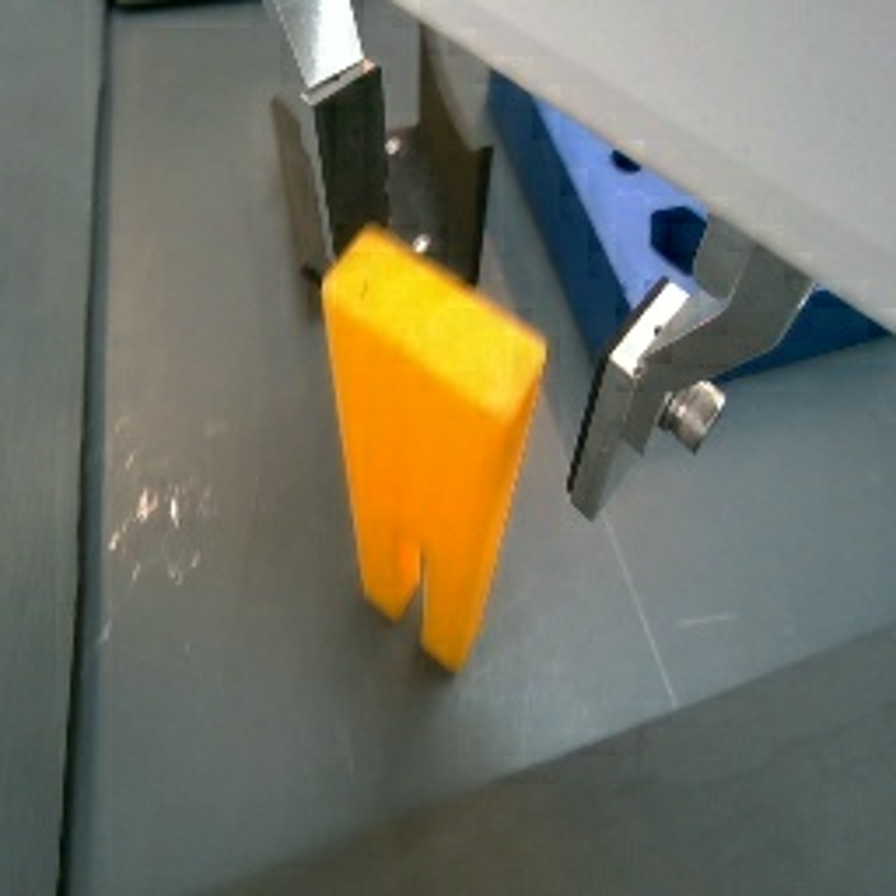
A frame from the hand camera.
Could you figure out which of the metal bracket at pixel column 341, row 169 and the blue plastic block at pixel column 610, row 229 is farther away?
blue plastic block

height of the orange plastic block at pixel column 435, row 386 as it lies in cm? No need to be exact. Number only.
15

